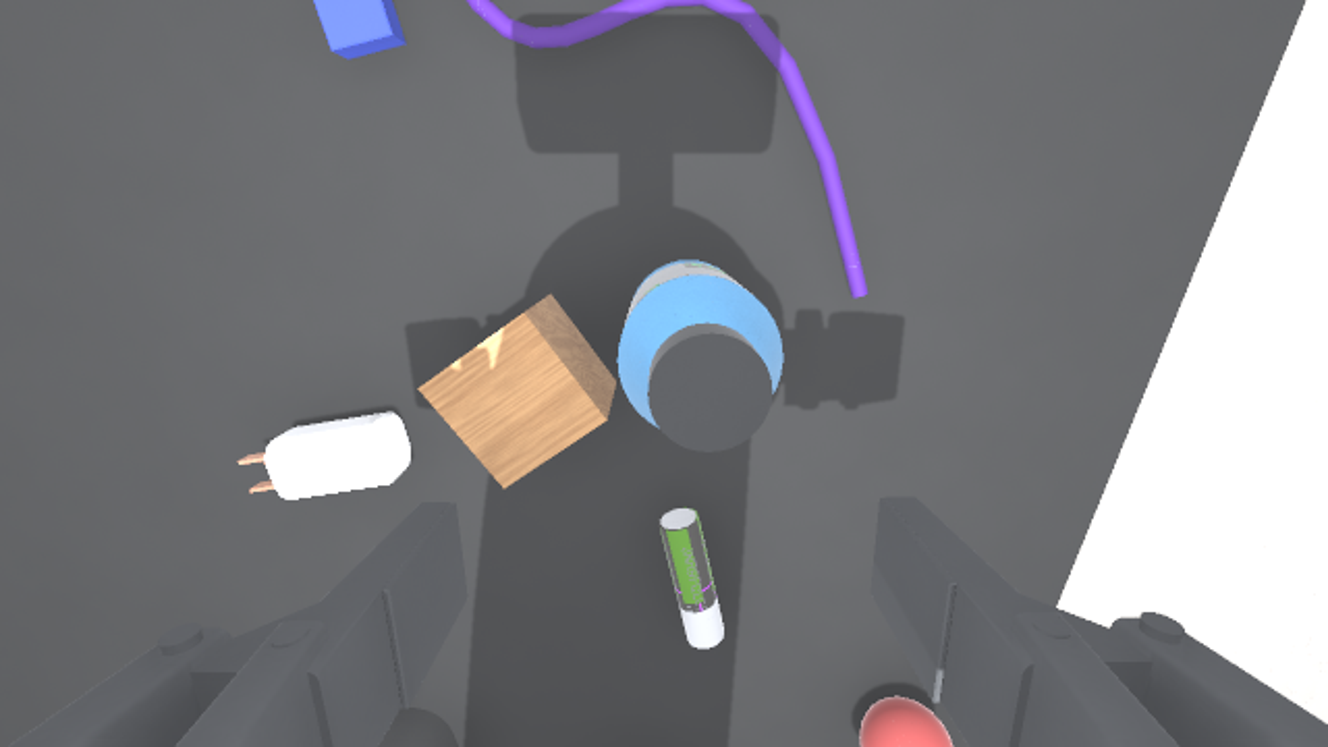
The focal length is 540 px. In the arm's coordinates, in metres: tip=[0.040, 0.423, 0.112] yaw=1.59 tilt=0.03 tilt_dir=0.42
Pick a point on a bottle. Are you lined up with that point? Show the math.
Bottle: at (706, 362)
Going straight down, the gripper lands at: (663, 386)
Offset right in the picture ≈ 0.010 m
Offset up in the picture ≈ 0.038 m
Picture right, in the arm's axes = (cos(yaw), sin(yaw)) = (cos(1.59), sin(1.59)) = (-0.019, 1.000)
Picture up, in the arm's axes = (-sin(yaw), cos(yaw)) = (-1.000, -0.019)
Move = offset right × picture right + offset up × picture up = 0.010 × (-0.019, 1.000) + 0.038 × (-1.000, -0.019) = (-0.038, 0.009) m
Target = tip + move = (0.040, 0.423) + (-0.038, 0.009) = (0.002, 0.432) m
Distance to move = √((-0.038)² + 0.009²) = 0.039 m
Lined up (within 0.02 m)? 0.039 ≥ 0.02, so no
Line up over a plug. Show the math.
Plug: at (335, 457)
Going straight down, the gripper lands at: (663, 386)
Offset right in the picture ≈ -0.129 m
Offset up in the picture ≈ -0.018 m
Picture right, in the arm's axes = (cos(yaw), sin(yaw)) = (cos(1.59), sin(1.59)) = (-0.019, 1.000)
Picture up, in the arm's axes = (-sin(yaw), cos(yaw)) = (-1.000, -0.019)
Move = offset right × picture right + offset up × picture up = -0.129 × (-0.019, 1.000) + (-0.018) × (-1.000, -0.019) = (0.020, -0.129) m
Target = tip + move = (0.040, 0.423) + (0.020, -0.129) = (0.060, 0.294) m
Distance to move = √(0.020² + (-0.129)²) = 0.131 m
Already lined up (within 0.02 m)? 0.131 ≥ 0.02, so no
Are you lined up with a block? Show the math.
Block: at (523, 393)
Going straight down, the gripper lands at: (663, 386)
Offset right in the picture ≈ -0.049 m
Offset up in the picture ≈ 0.013 m
Picture right, in the arm's axes = (cos(yaw), sin(yaw)) = (cos(1.59), sin(1.59)) = (-0.019, 1.000)
Picture up, in the arm's axes = (-sin(yaw), cos(yaw)) = (-1.000, -0.019)
Move = offset right × picture right + offset up × picture up = -0.049 × (-0.019, 1.000) + 0.013 × (-1.000, -0.019) = (-0.012, -0.049) m
Target = tip + move = (0.040, 0.423) + (-0.012, -0.049) = (0.028, 0.374) m
Distance to move = √((-0.012)² + (-0.049)²) = 0.050 m
Lined up (within 0.02 m)? 0.050 ≥ 0.02, so no
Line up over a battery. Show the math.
Battery: at (692, 577)
Going straight down, the gripper lands at: (663, 386)
Offset right in the picture ≈ 0.011 m
Offset up in the picture ≈ -0.084 m
Picture right, in the arm's axes = (cos(yaw), sin(yaw)) = (cos(1.59), sin(1.59)) = (-0.019, 1.000)
Picture up, in the arm's axes = (-sin(yaw), cos(yaw)) = (-1.000, -0.019)
Move = offset right × picture right + offset up × picture up = 0.011 × (-0.019, 1.000) + (-0.084) × (-1.000, -0.019) = (0.084, 0.013) m
Target = tip + move = (0.040, 0.423) + (0.084, 0.013) = (0.124, 0.436) m
Distance to move = √(0.084² + 0.013²) = 0.085 m
Already lined up (within 0.02 m)? 0.085 ≥ 0.02, so no
